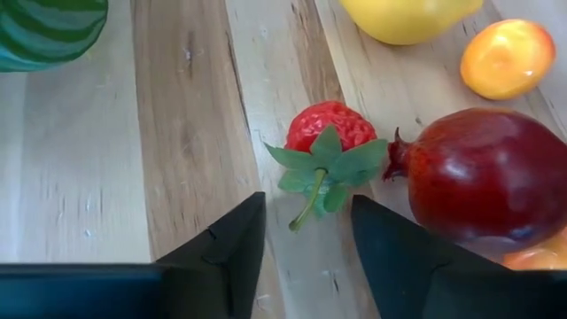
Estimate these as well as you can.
lateral delta fingertips to the dark red pomegranate right 4.7cm
Is the red berry less than 2.8cm from the gripper's fingertips? nope
Tell me whether the dark red pomegranate is above or below the gripper axis in the wrist view, and how far. up 2.7cm
What's the planar correction from the current tool axis to the bumpy red toy strawberry? right 0.4cm, up 2.7cm
